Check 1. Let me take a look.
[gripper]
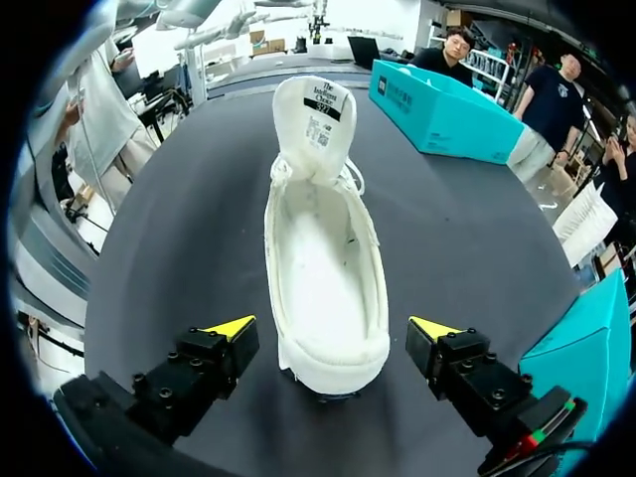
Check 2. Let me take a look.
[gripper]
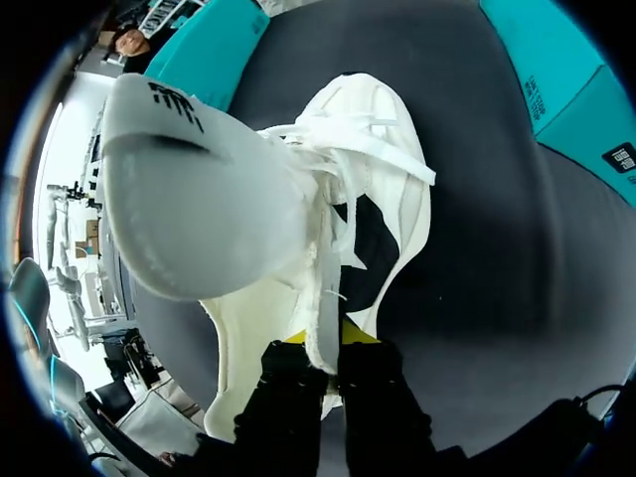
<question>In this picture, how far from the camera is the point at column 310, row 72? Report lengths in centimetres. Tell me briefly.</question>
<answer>Somewhere near 19.4 cm.</answer>
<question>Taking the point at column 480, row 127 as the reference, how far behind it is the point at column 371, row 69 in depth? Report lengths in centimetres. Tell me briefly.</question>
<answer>Roughly 3.3 cm.</answer>
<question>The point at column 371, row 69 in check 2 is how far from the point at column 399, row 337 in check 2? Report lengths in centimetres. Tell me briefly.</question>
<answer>Roughly 28.1 cm.</answer>
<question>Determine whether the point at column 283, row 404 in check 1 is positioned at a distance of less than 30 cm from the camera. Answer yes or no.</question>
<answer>Yes</answer>
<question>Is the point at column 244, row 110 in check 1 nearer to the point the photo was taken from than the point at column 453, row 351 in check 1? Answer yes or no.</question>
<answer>No</answer>
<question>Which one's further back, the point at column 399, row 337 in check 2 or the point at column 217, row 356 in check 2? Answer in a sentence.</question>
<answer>I'd go with the point at column 217, row 356 in check 2.</answer>
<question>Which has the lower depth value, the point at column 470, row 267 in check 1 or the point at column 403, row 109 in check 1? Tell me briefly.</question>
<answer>the point at column 470, row 267 in check 1</answer>
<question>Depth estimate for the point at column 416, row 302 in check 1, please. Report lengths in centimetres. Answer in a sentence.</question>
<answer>Its depth is about 20.3 cm.</answer>
